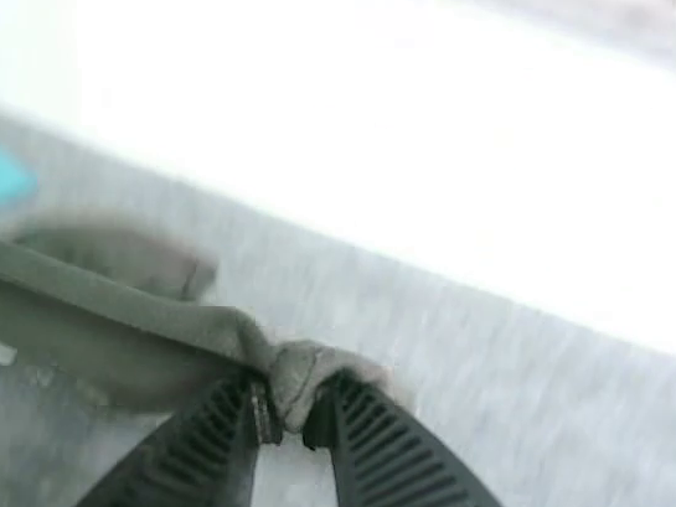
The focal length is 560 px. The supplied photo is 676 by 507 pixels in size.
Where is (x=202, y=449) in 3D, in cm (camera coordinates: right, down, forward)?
(-2.3, 3.3, 9.5)

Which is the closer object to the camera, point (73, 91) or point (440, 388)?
point (440, 388)

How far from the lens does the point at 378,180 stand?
0.567m

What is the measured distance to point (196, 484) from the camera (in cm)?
8.9

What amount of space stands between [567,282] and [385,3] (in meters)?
0.334

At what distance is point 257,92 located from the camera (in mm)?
543

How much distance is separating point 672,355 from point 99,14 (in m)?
0.621

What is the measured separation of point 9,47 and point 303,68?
0.991 ft

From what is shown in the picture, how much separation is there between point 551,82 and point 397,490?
46.6cm

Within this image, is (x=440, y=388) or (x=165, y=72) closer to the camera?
(x=440, y=388)

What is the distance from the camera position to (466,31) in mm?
472

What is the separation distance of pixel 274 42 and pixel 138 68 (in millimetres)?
144

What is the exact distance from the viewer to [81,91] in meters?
0.586

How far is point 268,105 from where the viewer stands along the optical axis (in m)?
0.549

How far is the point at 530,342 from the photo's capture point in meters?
0.481

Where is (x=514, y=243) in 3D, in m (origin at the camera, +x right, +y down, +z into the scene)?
(0.183, -0.010, 0.573)

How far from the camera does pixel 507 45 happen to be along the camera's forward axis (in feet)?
1.542

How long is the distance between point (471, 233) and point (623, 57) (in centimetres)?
20.9

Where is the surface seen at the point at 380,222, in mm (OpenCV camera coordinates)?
(45, -33, 594)

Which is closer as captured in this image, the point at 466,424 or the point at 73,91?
the point at 466,424

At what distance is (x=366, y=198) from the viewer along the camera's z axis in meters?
0.582
